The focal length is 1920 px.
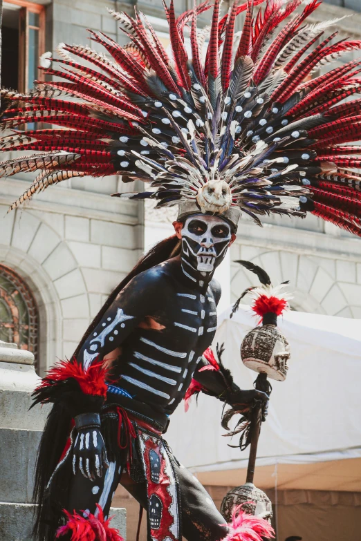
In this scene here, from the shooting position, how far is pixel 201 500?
27.5 feet

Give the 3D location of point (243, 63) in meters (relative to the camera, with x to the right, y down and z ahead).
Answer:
(0.31, -1.01, 9.29)

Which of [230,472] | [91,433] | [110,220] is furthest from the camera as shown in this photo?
[110,220]

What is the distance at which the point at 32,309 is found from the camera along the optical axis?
91.6ft

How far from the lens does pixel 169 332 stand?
847cm

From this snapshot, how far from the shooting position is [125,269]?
29.5 meters

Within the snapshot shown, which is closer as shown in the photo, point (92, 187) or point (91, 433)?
point (91, 433)

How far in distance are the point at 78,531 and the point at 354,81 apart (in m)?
3.07

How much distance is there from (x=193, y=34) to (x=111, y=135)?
932 mm

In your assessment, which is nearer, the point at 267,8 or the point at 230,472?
the point at 267,8

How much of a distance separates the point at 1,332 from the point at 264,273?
16638mm

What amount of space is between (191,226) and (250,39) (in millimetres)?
1516

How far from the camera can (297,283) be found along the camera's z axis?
106 ft

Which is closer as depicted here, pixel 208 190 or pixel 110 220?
pixel 208 190

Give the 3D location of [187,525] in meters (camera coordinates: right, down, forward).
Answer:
(0.03, 1.10, 8.29)

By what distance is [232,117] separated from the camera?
9.07 metres

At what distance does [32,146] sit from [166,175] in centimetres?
67

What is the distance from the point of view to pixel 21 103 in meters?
9.05

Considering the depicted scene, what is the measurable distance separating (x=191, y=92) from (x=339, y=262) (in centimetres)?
2440

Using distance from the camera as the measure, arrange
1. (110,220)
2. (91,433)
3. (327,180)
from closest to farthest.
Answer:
(91,433) → (327,180) → (110,220)

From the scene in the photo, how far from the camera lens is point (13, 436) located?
9.65 metres

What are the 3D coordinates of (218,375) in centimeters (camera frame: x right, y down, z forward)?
(19, 54, 980)

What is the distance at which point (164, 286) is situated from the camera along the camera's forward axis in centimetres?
849
